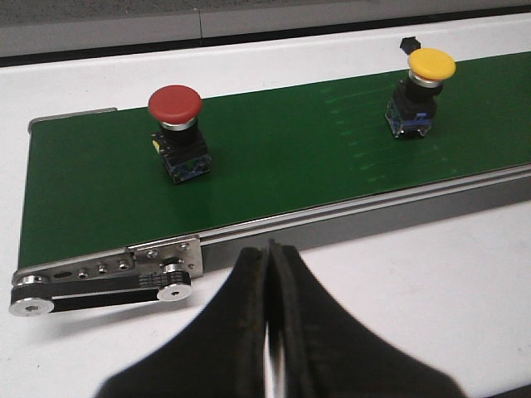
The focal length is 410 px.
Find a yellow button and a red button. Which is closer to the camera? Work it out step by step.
Yellow button: at (430, 64), depth ≈ 33.1 cm
Red button: at (174, 104), depth ≈ 28.8 cm
Depths: 28.8 < 33.1
Closer: red button
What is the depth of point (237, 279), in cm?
9.2
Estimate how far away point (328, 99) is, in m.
0.42
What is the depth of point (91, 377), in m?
0.32
